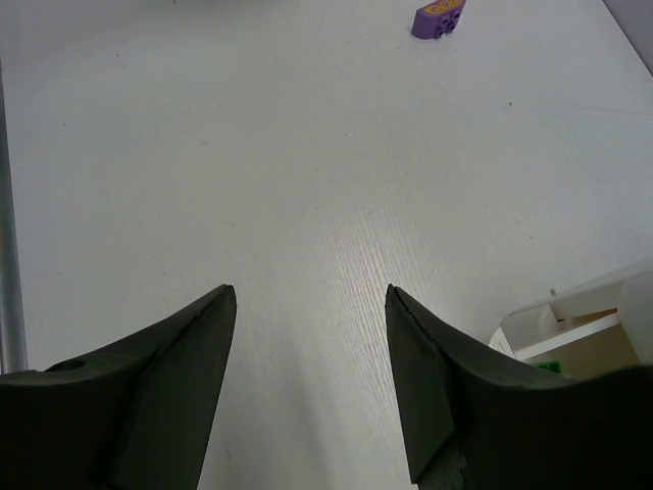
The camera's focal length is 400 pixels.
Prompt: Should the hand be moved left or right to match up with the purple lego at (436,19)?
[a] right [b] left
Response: [a]

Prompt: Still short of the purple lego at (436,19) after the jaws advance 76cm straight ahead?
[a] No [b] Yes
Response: [a]

